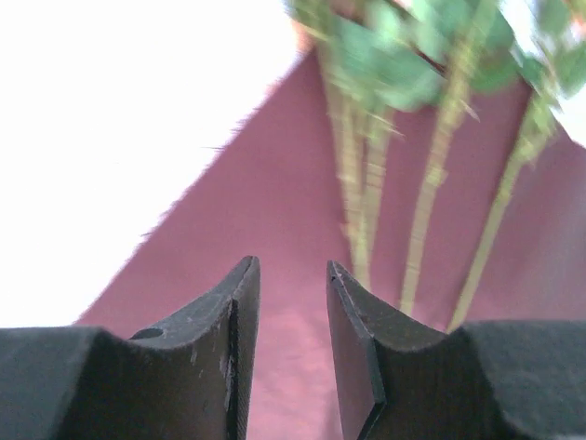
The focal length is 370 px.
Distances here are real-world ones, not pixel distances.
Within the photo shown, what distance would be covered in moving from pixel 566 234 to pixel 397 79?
11.38 inches

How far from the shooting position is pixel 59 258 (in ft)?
0.85

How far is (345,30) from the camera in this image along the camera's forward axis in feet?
0.83

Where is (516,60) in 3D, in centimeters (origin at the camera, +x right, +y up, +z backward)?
(21.8, 15.6, -35.4)

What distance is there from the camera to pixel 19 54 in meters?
0.24

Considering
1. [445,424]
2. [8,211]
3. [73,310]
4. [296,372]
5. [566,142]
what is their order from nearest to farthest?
[445,424] < [8,211] < [73,310] < [296,372] < [566,142]

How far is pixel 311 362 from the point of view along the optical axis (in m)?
0.33

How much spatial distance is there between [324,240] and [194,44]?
0.614 feet

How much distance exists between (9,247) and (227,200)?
15.6 centimetres

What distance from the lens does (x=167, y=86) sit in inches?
10.53

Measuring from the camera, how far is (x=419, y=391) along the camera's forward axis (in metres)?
0.05

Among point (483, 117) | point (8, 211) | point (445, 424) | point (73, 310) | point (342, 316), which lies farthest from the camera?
point (483, 117)

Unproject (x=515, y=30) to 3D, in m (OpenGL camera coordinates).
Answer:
(0.216, 0.184, -0.352)

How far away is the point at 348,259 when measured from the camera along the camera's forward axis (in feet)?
1.08

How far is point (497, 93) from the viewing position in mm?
356

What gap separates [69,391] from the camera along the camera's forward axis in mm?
33

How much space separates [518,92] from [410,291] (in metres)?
0.23

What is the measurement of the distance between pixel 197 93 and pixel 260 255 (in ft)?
0.45

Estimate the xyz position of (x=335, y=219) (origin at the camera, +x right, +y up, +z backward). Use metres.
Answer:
(0.037, 0.001, -0.321)

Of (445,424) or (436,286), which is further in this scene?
(436,286)

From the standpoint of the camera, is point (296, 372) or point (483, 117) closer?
point (296, 372)

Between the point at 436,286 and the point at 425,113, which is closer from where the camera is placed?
the point at 425,113

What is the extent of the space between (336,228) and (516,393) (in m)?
0.29
